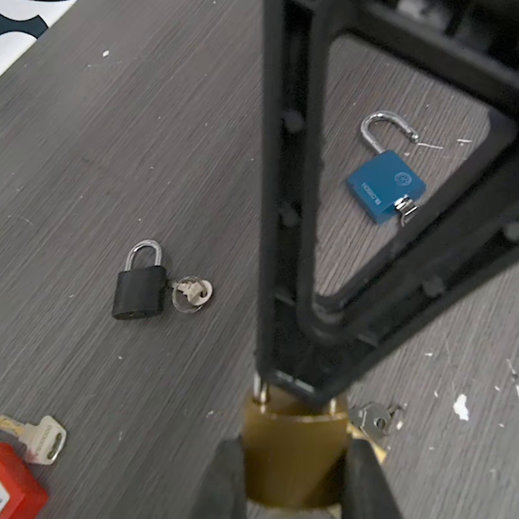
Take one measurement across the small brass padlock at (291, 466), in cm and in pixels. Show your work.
Physical span ≈ 2.1 cm
Endpoints: (284, 510), (303, 404)
Span in the image = √((303 - 284)² + (510 - 404)²) = 108 px
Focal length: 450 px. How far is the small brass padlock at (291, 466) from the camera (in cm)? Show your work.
Distance = focal length × physical span / span in the image = 450 × 2.1 / 108 = 8.8 cm
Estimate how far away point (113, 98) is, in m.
0.416
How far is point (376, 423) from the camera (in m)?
0.227
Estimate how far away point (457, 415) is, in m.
0.222
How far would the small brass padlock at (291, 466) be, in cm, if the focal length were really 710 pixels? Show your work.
Distance = focal length × physical span / span in the image = 710 × 2.1 / 108 = 13.8 cm
